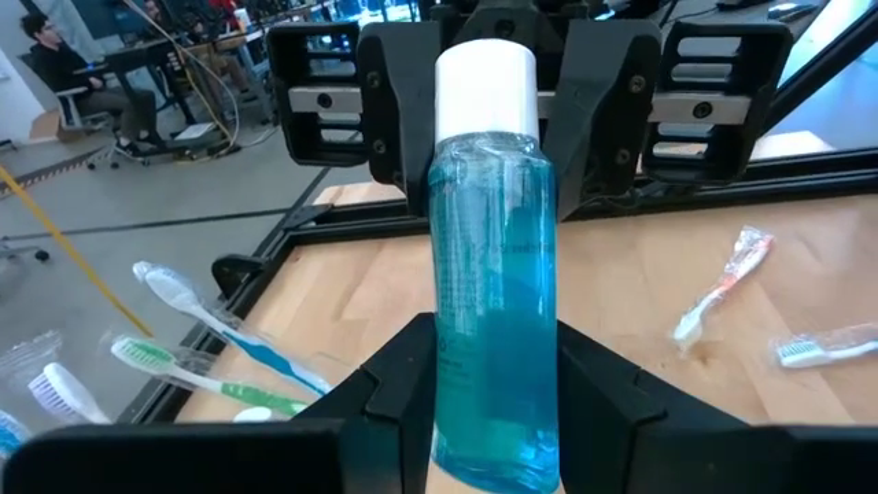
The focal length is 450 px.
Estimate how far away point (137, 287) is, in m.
2.335
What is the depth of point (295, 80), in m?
0.181
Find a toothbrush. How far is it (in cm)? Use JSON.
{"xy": [139, 351], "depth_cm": 25.1}
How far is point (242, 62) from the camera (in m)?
4.125
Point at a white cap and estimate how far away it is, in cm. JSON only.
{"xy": [486, 67], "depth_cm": 9.5}
